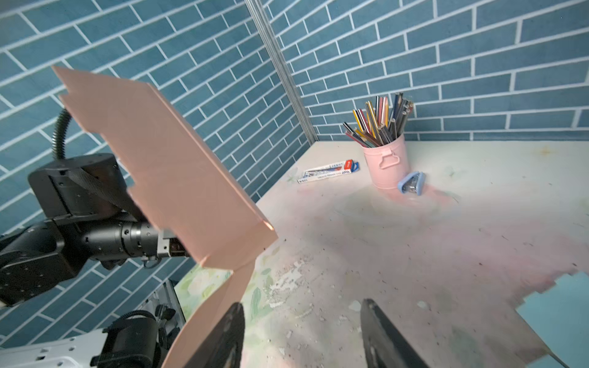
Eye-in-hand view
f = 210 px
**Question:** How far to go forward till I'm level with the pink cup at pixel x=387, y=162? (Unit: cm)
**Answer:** around 37.7 cm

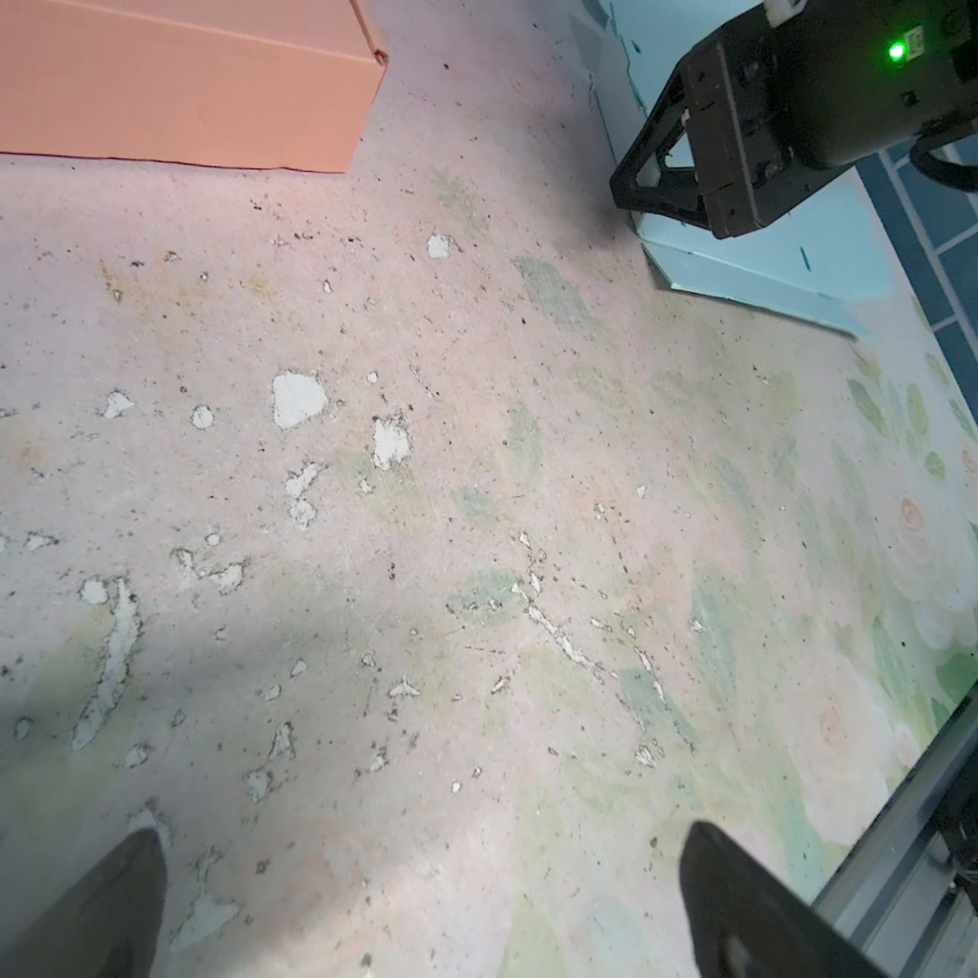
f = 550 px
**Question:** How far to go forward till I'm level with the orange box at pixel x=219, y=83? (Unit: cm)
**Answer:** around 15.1 cm

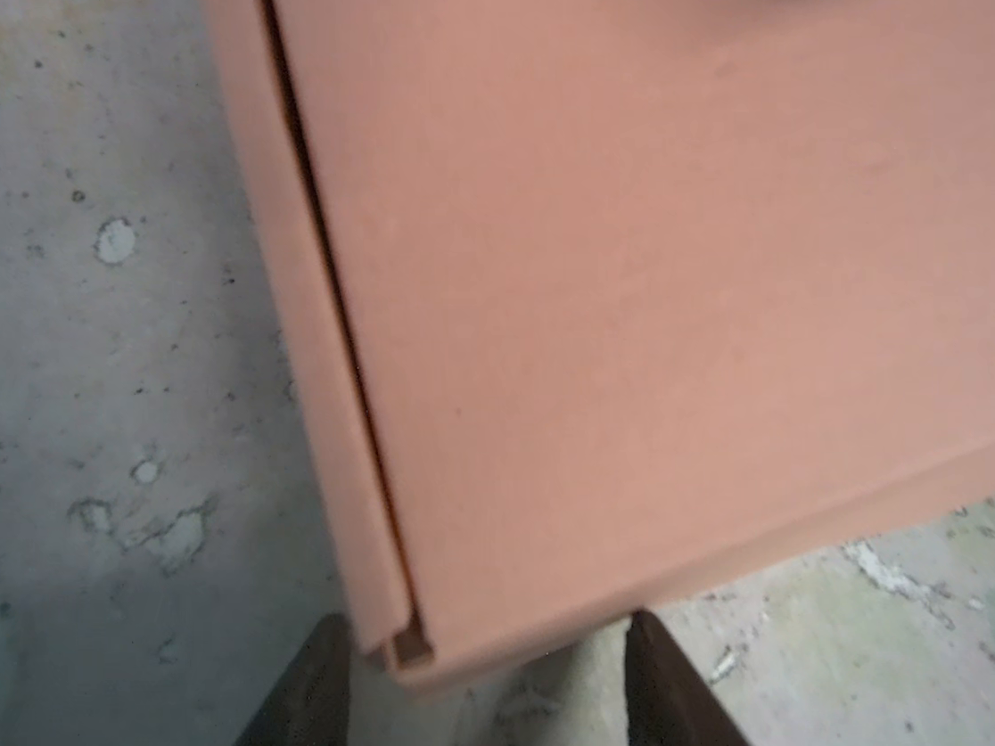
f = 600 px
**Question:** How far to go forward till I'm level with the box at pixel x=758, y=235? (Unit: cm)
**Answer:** around 1.5 cm

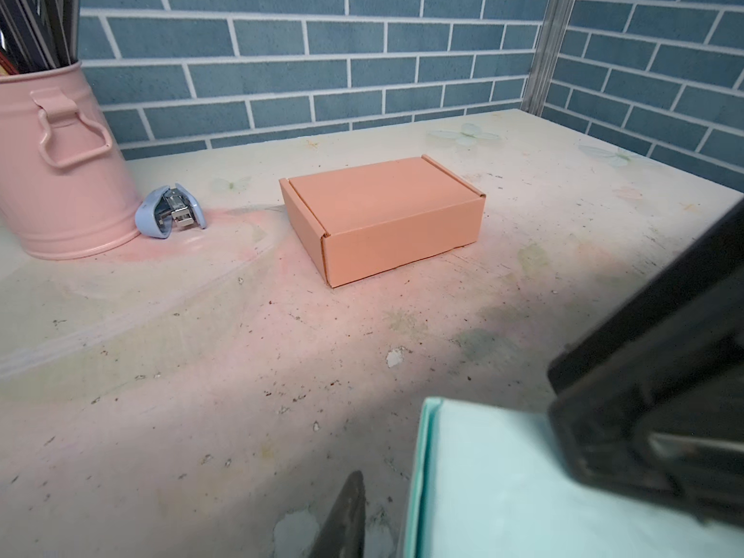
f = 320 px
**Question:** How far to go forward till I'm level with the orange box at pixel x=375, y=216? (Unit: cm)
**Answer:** around 18.6 cm

